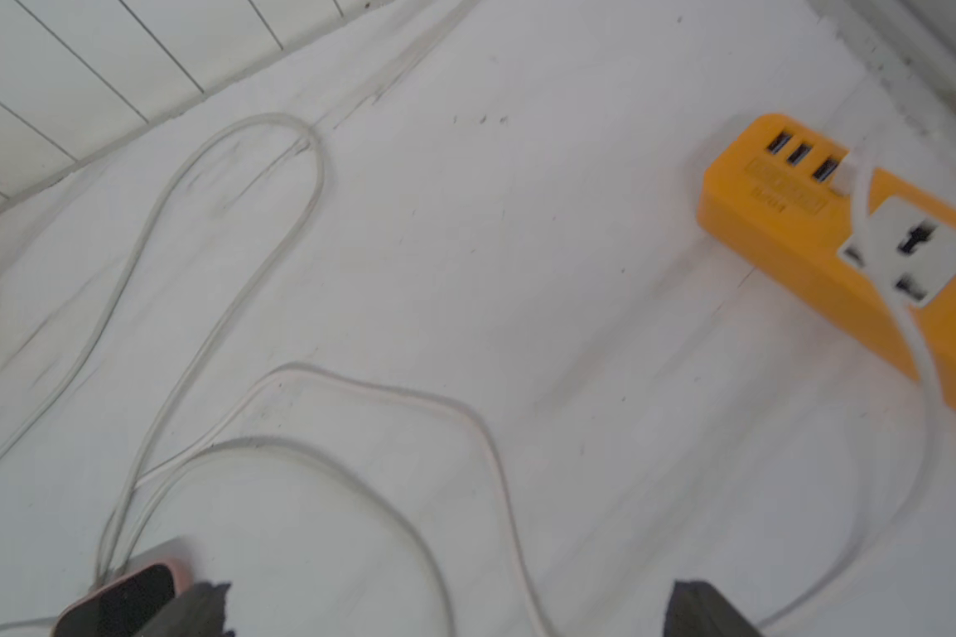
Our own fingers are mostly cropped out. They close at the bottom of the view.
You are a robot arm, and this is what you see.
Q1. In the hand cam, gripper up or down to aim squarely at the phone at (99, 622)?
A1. down

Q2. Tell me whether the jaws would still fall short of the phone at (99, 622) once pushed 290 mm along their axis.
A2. No.

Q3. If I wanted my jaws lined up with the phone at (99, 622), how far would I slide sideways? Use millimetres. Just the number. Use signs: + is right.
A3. -182

